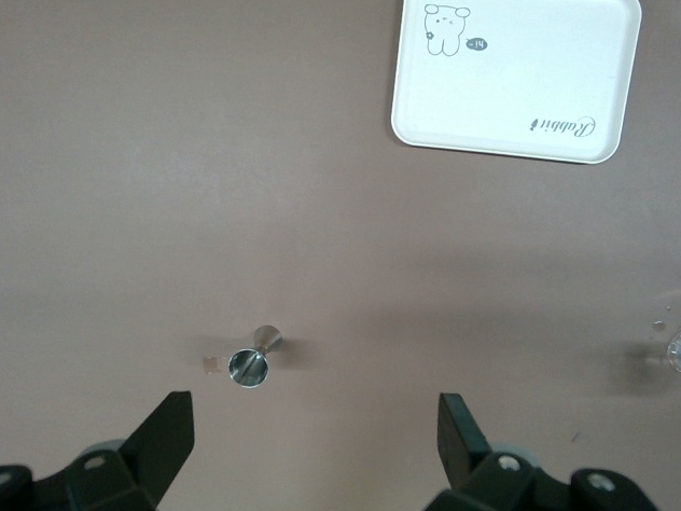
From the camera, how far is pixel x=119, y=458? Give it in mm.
~109 mm
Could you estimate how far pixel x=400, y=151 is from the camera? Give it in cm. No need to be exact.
~57 cm
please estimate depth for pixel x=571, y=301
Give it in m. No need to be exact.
~0.59 m
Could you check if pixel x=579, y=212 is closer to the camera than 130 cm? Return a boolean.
true
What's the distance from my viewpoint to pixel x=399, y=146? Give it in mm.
~571 mm
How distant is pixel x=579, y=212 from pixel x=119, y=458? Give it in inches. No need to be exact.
~24 in
